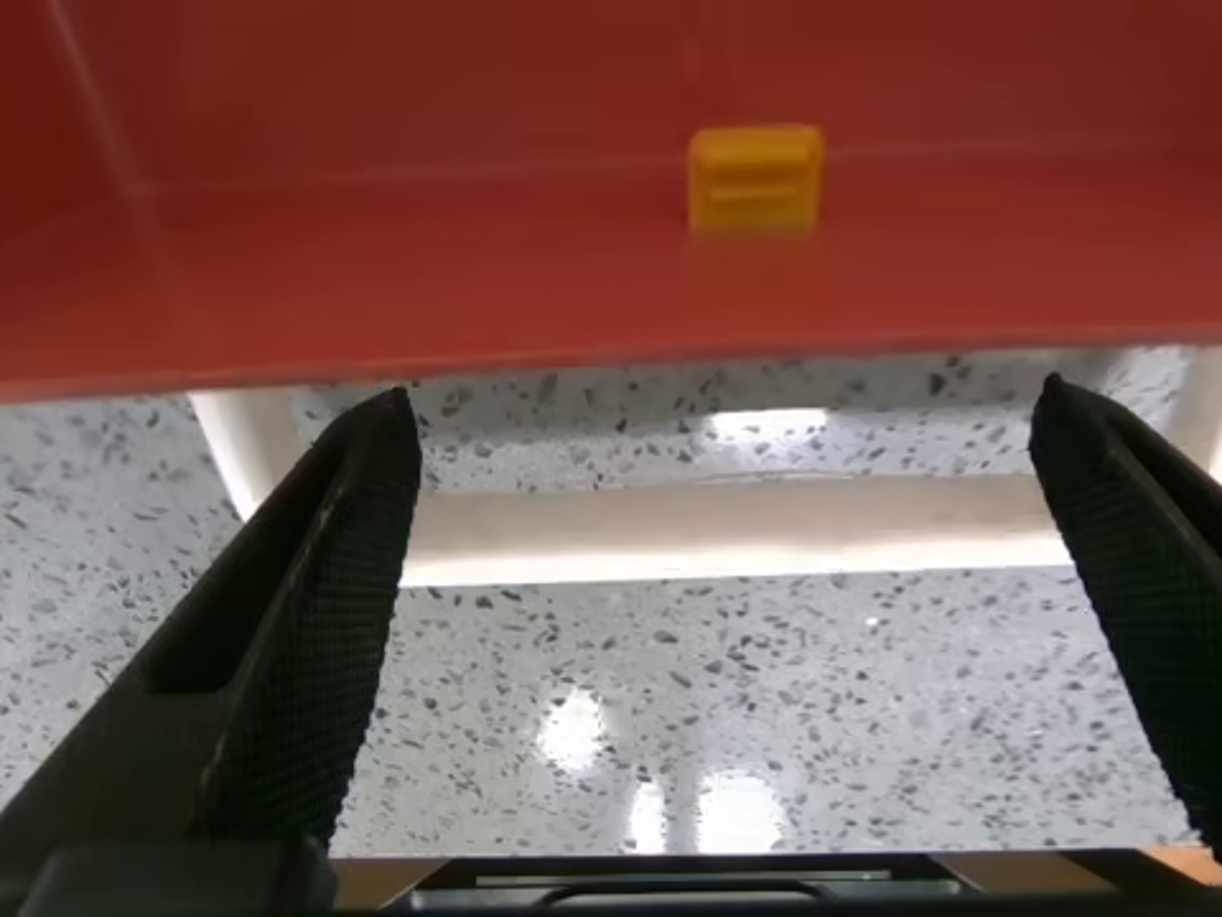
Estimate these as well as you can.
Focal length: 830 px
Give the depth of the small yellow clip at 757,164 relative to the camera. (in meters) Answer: roughly 0.091 m
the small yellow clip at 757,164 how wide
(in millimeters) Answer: roughly 15 mm
